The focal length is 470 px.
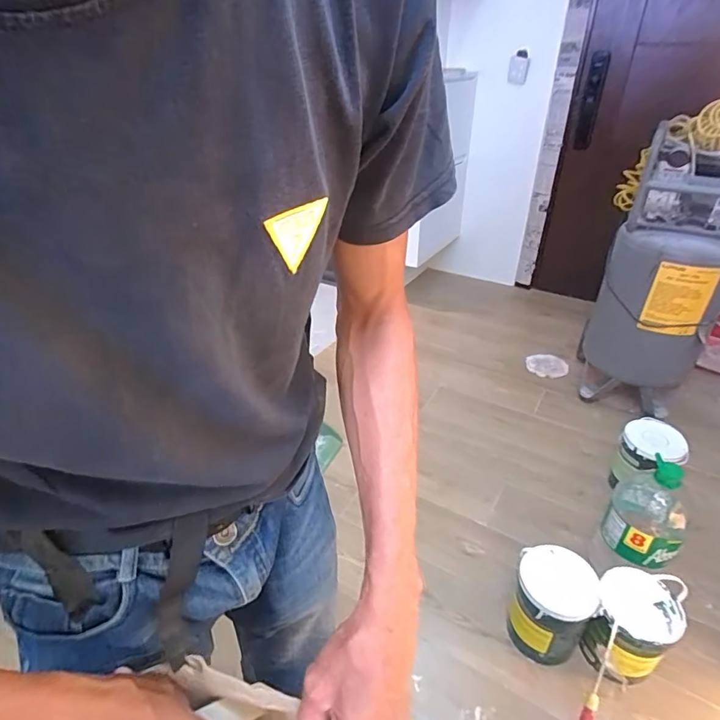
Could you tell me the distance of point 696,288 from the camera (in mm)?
1648

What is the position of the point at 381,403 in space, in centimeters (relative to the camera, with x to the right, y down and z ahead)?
(1.8, 3.6, 38.5)

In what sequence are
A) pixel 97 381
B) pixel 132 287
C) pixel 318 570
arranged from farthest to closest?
pixel 318 570
pixel 97 381
pixel 132 287

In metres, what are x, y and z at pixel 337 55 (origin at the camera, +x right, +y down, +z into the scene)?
(-0.010, -0.134, 0.206)

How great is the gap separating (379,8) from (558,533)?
1.569m

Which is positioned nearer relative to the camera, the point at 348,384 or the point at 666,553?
the point at 348,384

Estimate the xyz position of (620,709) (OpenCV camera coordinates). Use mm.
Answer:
(583, 784, 1053)

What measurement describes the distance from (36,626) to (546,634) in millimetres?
1054

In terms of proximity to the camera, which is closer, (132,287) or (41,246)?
(41,246)

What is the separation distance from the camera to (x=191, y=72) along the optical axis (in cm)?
16.1

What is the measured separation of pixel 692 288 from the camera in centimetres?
165.8

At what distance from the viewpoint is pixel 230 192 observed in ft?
0.646

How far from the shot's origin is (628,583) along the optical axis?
1.203 m

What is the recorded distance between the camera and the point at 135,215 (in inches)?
6.80

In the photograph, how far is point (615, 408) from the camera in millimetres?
1974

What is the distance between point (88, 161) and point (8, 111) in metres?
0.023

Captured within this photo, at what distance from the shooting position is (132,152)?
0.529 feet

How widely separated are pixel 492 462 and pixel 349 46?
1.791 meters

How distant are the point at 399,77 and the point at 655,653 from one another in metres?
1.277

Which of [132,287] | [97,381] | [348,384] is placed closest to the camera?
[132,287]

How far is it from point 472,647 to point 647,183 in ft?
4.968

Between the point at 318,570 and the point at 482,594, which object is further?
the point at 482,594

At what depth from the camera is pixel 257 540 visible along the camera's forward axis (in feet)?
1.387
